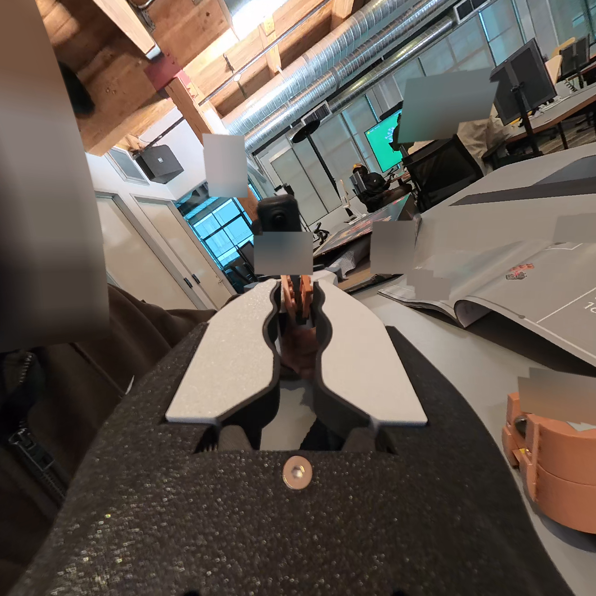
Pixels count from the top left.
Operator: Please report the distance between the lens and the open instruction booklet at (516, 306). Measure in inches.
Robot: 7.1 inches
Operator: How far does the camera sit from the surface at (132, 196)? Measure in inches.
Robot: 129.1 inches
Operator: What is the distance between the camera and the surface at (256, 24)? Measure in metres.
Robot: 2.242 metres
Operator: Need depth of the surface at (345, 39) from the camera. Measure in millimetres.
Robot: 3871 millimetres
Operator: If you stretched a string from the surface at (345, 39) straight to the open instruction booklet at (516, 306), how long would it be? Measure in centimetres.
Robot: 547.7 centimetres
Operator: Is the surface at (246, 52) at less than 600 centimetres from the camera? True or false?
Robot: true
